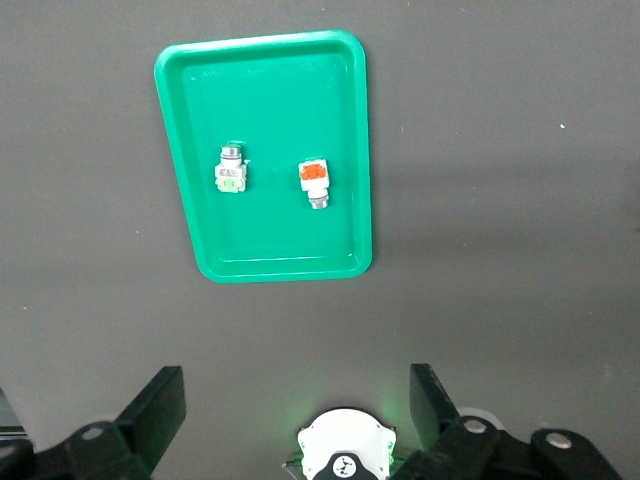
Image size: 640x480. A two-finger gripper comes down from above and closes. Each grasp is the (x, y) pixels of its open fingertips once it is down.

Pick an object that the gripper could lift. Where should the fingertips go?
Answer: [[297, 185], [336, 179]]

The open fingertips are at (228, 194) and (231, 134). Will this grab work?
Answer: Yes

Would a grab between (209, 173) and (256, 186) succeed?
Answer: Yes

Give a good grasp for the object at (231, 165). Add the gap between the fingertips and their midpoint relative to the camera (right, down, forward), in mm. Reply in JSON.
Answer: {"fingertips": [[212, 165], [253, 167]], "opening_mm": 59, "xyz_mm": [-126, -110, 544]}

